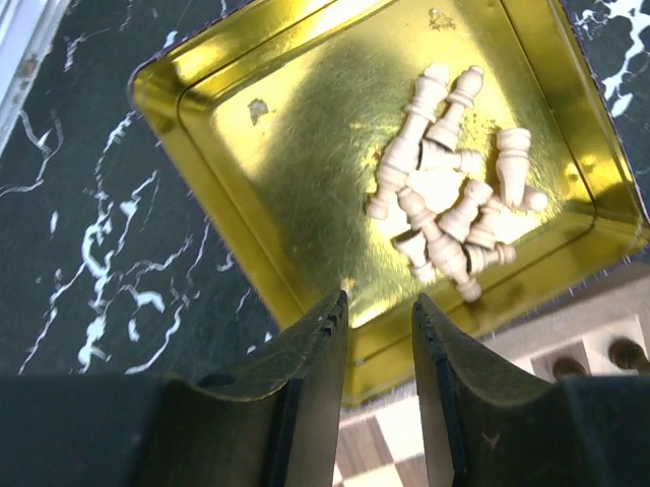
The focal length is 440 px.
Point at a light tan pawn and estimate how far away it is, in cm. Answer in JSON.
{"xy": [445, 131], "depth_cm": 21.5}
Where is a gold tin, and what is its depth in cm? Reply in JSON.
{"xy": [271, 100], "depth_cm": 21.9}
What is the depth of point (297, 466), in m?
0.068
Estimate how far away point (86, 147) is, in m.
0.221
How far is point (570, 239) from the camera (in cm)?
23.6
